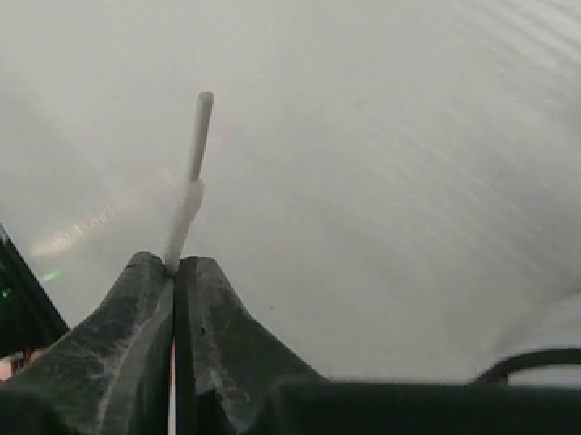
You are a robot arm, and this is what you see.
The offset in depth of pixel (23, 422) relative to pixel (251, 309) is -0.266m.
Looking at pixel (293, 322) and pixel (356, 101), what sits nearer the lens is pixel (356, 101).
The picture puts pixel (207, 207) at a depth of 0.304m.
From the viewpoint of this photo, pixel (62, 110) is 0.383m away.
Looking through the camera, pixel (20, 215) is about 0.497m away.
